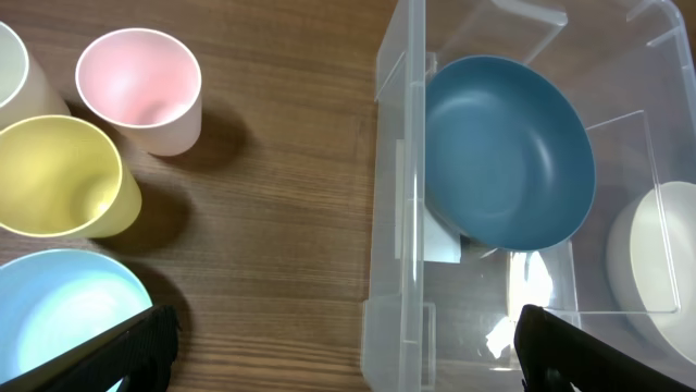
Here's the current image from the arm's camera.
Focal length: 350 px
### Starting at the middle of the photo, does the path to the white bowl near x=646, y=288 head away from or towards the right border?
towards

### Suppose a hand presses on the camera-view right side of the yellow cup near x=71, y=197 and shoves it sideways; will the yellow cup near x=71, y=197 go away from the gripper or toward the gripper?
away from the gripper

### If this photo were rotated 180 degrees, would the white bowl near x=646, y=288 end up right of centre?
no

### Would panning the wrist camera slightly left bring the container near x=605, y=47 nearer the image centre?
no

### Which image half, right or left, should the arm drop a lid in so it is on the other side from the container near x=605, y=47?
left

